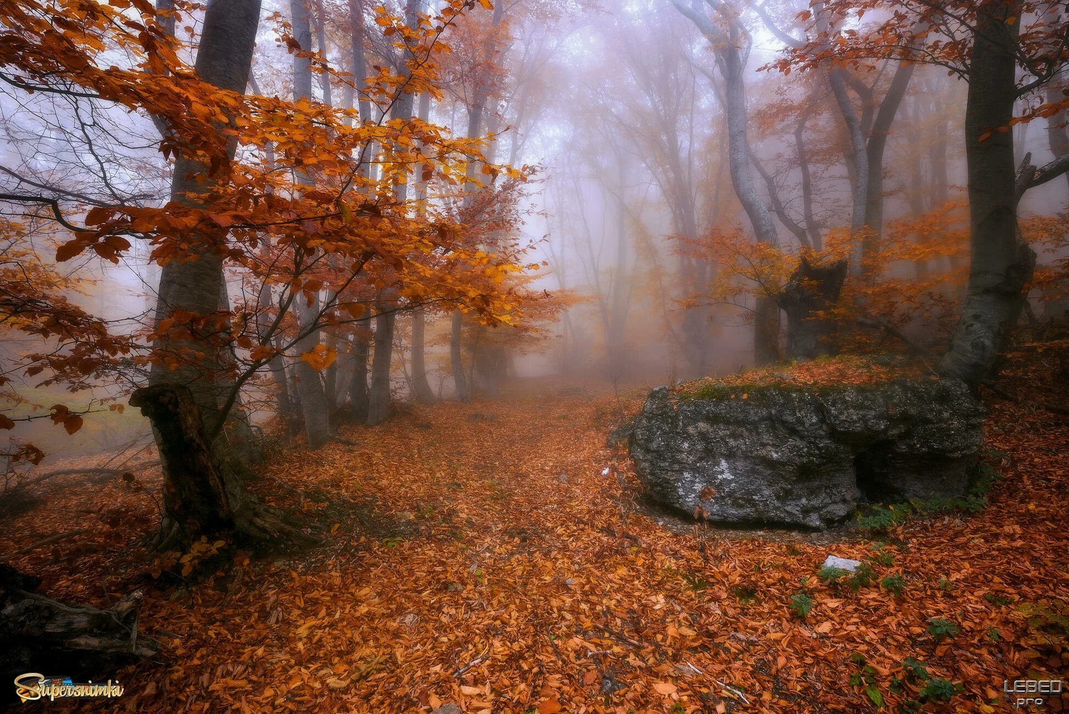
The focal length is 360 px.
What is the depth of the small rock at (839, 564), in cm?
333.2
